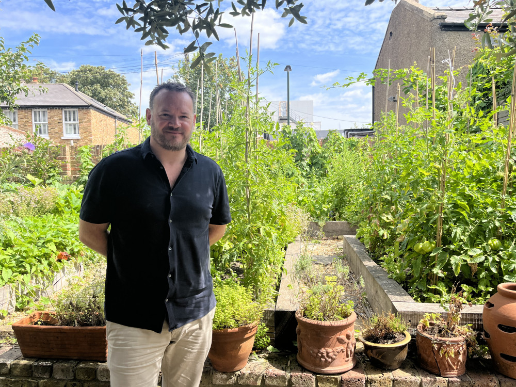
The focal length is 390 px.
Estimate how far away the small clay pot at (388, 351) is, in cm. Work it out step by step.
Opposite edges: (358, 338), (411, 338)
Actual span ≈ 35.3 cm
Span in the image = 411 - 358 = 53 px
Distance = focal length * actual span / span in the image = 390 * 35.3 / 53 = 259.8 cm
